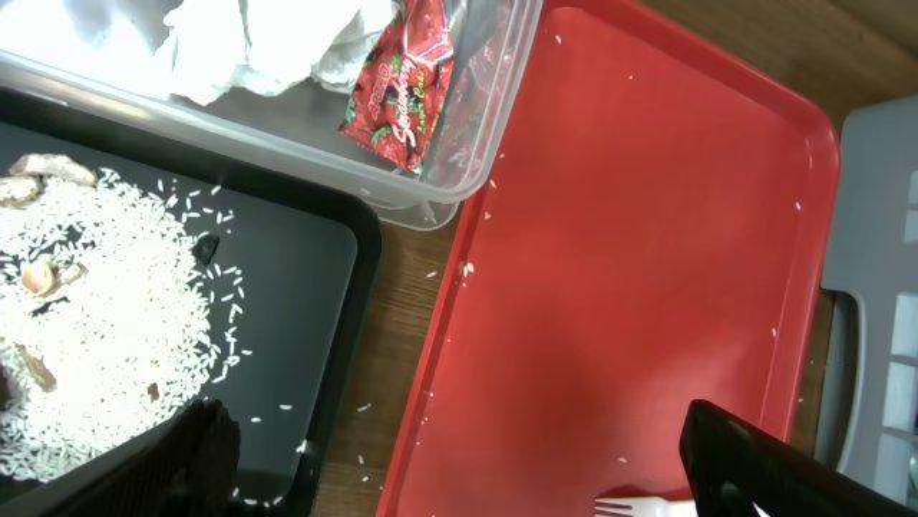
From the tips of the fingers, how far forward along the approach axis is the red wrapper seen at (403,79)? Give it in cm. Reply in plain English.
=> The forward distance from the fingertips along the gripper's axis to the red wrapper seen at (403,79) is 22.1 cm.
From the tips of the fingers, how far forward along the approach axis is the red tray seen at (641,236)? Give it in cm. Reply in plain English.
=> The forward distance from the fingertips along the gripper's axis to the red tray seen at (641,236) is 24.0 cm.
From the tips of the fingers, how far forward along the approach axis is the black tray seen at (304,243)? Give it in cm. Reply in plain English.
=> The forward distance from the fingertips along the gripper's axis to the black tray seen at (304,243) is 17.4 cm.
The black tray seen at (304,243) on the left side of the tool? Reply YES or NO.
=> YES
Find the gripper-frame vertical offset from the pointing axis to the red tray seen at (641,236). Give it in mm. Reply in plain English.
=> The up/down move of the end effector in its own frame that lines it up with the red tray seen at (641,236) is 60 mm down.
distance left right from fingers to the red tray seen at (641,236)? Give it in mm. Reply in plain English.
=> The lateral offset of the red tray seen at (641,236) from the gripper fingertips is 131 mm to the right.
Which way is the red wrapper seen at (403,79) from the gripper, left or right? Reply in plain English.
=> Compared with the jaws, the red wrapper seen at (403,79) is off to the left.
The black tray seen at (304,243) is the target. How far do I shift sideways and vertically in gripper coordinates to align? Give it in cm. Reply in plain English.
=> The sideways and vertical offset from the gripper's axis to the black tray seen at (304,243) is 9.0 cm to the left and 3.7 cm down.
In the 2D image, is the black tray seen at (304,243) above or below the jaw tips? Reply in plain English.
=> The black tray seen at (304,243) appears above the jaw tips in the 2D image.
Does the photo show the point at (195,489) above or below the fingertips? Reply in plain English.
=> The point at (195,489) appears below the fingertips in the photo.
